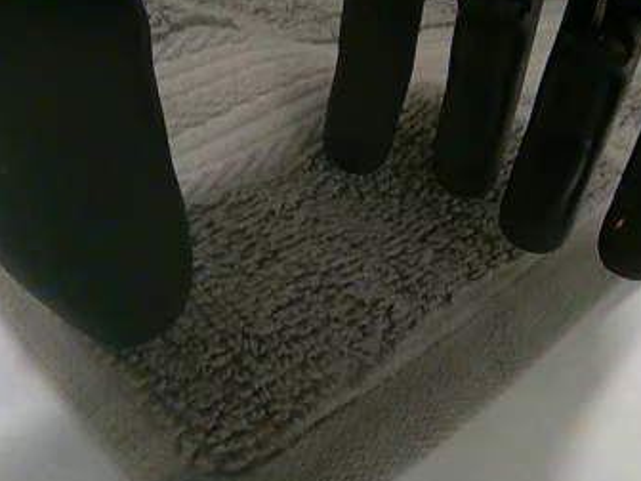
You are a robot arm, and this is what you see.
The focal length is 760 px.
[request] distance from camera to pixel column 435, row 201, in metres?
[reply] I'd estimate 0.172 m.
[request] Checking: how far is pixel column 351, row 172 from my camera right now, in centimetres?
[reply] I'd estimate 16.8 cm.
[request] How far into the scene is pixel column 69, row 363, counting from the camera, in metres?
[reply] 0.120 m from the camera.
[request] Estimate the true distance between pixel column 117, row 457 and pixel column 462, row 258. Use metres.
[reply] Close to 0.083 m.
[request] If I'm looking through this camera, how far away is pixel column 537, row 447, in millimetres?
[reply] Close to 136 mm.
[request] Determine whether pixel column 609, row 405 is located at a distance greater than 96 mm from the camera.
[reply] yes
